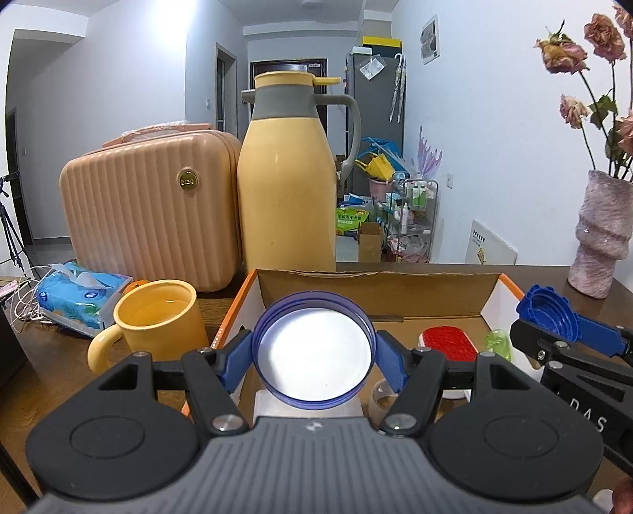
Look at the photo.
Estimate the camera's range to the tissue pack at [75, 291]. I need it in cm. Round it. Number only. 30
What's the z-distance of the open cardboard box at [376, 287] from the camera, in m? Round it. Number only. 0.36
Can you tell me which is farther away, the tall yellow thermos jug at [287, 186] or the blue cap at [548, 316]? tall yellow thermos jug
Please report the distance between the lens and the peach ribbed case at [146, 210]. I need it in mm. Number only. 355
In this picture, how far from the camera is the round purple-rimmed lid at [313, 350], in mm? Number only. 149
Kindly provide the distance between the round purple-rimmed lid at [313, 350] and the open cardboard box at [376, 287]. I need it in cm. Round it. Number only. 22
